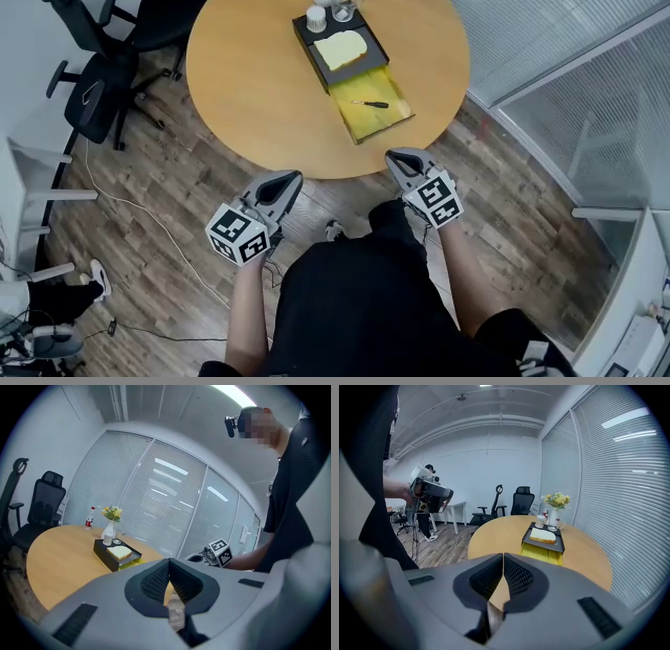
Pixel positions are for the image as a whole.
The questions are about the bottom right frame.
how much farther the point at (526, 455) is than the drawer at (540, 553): 4.3 feet
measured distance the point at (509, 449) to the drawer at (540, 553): 7.5 feet
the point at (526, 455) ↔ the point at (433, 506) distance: 7.3 feet
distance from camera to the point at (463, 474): 6.0 feet
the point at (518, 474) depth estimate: 5.9 feet
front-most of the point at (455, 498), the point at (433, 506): the point at (433, 506)
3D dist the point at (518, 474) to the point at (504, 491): 1.8 feet
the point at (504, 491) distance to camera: 6.4 feet
